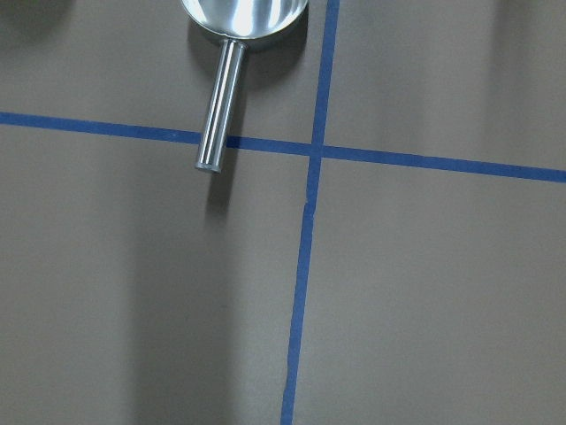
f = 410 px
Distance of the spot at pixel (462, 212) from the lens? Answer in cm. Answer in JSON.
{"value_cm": 33.9}
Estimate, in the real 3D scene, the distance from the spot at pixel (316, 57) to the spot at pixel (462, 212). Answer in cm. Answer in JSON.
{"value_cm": 17.6}
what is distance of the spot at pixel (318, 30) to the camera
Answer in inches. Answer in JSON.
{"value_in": 13.2}
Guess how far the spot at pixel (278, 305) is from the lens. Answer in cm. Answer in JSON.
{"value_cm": 34.3}
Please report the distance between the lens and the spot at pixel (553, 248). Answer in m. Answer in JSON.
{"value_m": 0.339}
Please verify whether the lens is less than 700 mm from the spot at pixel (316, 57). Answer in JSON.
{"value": true}
